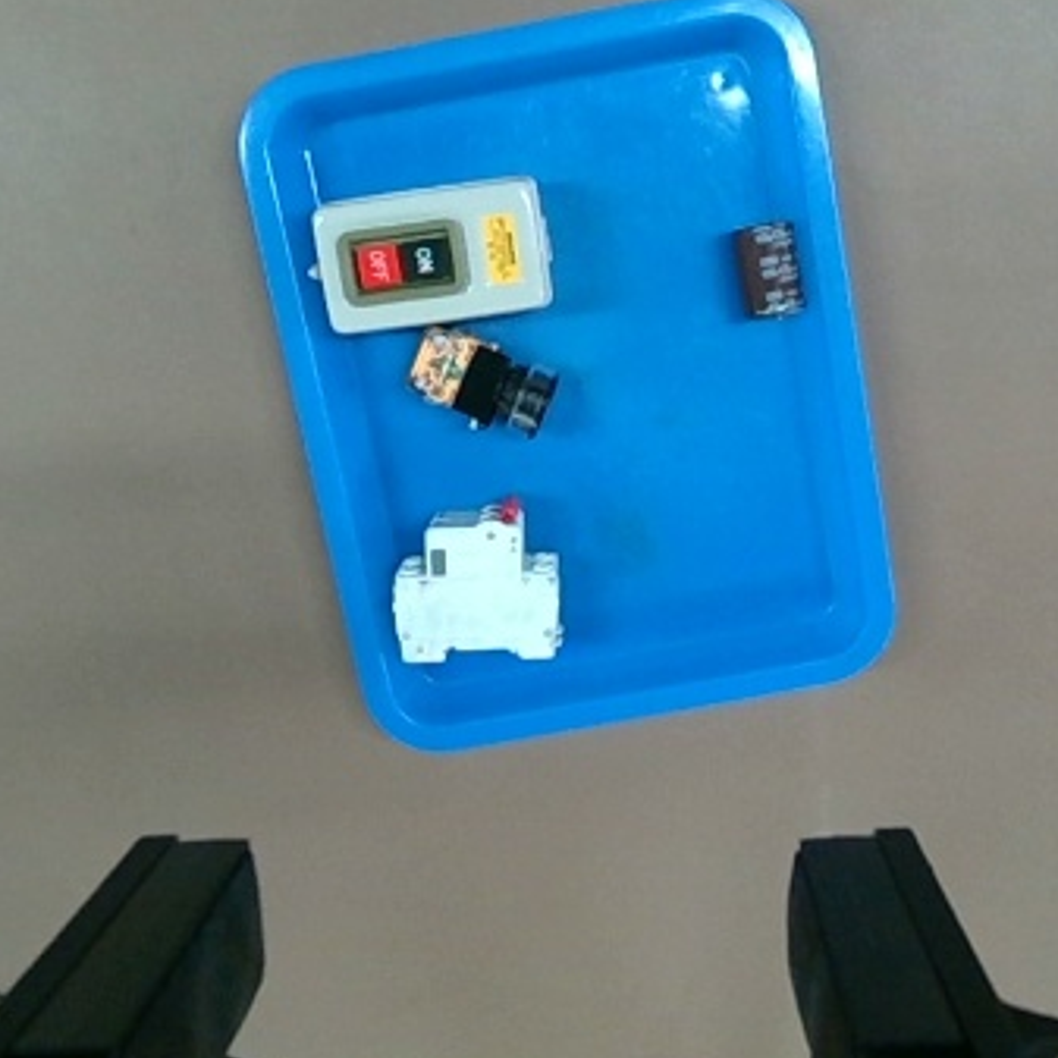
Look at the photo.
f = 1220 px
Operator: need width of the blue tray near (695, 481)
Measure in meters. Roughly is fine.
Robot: 0.26 m.
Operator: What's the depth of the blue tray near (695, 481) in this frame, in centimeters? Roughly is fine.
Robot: 61 cm.
